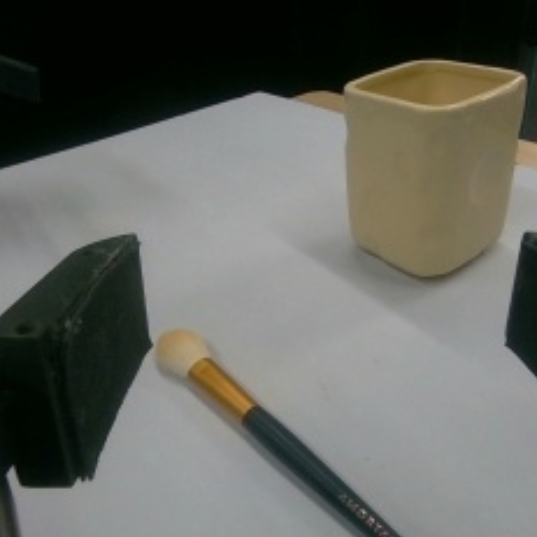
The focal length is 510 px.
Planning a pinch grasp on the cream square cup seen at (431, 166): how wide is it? 9.7 cm
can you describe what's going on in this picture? a cream squarish cup and a makeup brush are on a plain white surface, with a dark background behind. the dark jaws of a gripper reach in from the left and right edges.
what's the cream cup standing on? a plain white surface
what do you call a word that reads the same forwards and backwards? it's called a palindrome, like "level".
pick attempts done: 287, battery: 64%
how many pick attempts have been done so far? 287 pick attempts
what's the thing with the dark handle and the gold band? it's a makeup brush with soft pale bristles.
